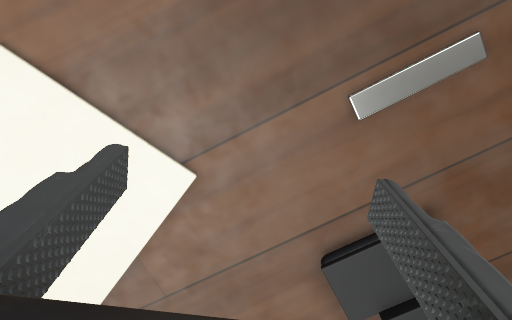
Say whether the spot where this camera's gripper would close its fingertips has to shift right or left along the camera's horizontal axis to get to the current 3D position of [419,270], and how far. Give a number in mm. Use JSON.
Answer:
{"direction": "right", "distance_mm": 65}

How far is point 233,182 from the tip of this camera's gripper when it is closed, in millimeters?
227

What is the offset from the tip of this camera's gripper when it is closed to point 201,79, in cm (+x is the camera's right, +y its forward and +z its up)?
(-5.2, 18.8, 9.3)

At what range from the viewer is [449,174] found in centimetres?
43.6

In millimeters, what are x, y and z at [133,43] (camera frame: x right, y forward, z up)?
(-119, 383, 113)

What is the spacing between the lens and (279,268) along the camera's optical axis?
1.545 feet

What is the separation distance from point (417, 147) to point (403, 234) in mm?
283

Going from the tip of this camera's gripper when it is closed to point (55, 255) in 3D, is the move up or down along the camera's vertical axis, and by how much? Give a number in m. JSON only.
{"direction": "down", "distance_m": 0.019}

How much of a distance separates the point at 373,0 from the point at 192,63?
184 millimetres

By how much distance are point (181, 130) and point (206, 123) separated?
0.090 ft

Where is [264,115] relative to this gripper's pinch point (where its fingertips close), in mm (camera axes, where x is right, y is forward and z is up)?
(11, 201, 58)

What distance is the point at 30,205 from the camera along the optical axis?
127mm

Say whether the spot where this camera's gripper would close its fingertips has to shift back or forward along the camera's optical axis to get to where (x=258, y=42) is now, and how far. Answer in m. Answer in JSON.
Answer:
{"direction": "forward", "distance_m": 0.177}

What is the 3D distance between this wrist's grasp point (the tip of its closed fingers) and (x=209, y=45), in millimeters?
220

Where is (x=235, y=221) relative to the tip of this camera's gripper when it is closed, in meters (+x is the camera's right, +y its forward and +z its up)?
(-0.021, 0.241, -0.058)

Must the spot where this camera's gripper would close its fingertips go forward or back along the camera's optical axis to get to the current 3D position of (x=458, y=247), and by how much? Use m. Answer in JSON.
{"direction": "back", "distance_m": 0.065}

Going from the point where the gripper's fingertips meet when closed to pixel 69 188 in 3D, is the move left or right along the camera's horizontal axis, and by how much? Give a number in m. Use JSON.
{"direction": "left", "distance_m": 0.065}

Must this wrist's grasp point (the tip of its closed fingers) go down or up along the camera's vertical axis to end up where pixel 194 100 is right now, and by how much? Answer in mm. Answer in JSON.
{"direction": "up", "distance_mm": 73}

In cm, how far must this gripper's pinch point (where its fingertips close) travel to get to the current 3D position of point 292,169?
22.6

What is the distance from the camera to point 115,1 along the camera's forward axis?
370 mm
